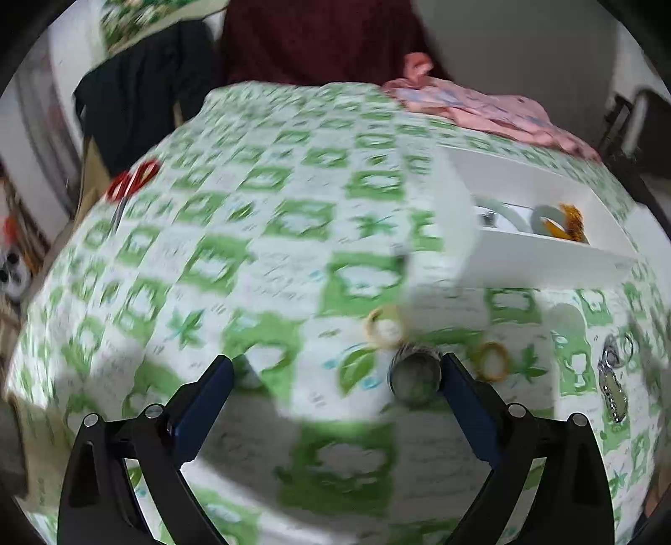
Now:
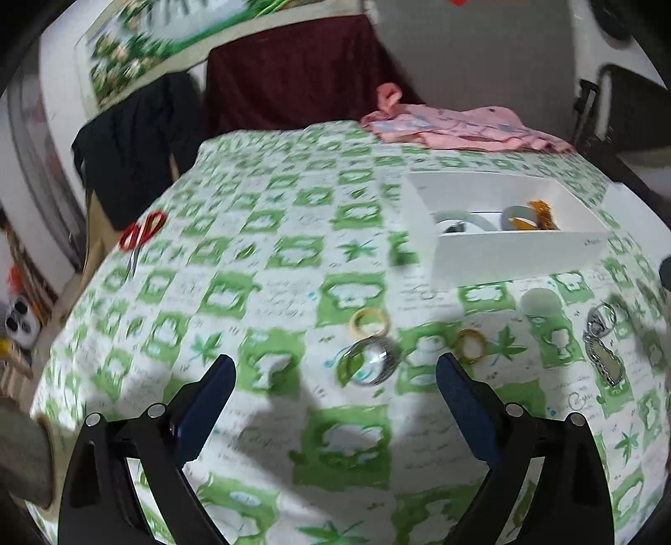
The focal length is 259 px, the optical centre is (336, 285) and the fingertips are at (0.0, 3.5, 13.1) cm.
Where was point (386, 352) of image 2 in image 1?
[400, 359]
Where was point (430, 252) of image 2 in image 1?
[464, 242]
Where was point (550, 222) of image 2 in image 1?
[581, 232]
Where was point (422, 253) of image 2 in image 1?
[449, 240]
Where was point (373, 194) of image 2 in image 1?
[395, 163]
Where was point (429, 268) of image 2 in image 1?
[458, 260]
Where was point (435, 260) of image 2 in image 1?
[472, 253]
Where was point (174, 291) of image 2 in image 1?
[156, 253]
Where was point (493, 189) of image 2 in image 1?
[526, 182]
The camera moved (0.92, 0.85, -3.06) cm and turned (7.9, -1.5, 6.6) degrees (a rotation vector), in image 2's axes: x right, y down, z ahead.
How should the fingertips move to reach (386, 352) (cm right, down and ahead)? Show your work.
Same point in image 1: (400, 359)
Lens distortion: small
Corrected for the turn = (400, 359) rotated by (-7.9, 1.5, -6.6) degrees = (421, 391)
Disparity in y = 391 - 352 = 39 px
Pixels from centre = 391 - 285 = 106 px
Depth = (focal length * move down - pixels from centre * move ahead) / disparity = (259 * 0.85 - 106 * (-3.06)) / 39 = (220.15 - (-324.36)) / 39 = 544.51 / 39 = 14.0 cm
Right of the camera ≈ 2.8 cm
Down from the camera ≈ 3.7 cm
Offset = (right, down, depth) - fingertips = (2.8, 3.7, 14.0) - (0.0, 3.5, 13.1) = (2.8, 0.2, 0.9) cm
Between the fingers? maybe
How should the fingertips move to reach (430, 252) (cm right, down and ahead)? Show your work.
Same point in image 1: (464, 242)
Lens distortion: too large to triangulate
Estimated depth ≈ 15.2 cm
Right of the camera ≈ 5.8 cm
Down from the camera ≈ -2.0 cm
Offset = (right, down, depth) - fingertips = (5.8, -2.0, 15.2) - (0.0, 3.5, 13.1) = (5.8, -5.5, 2.1) cm
Between the fingers? no
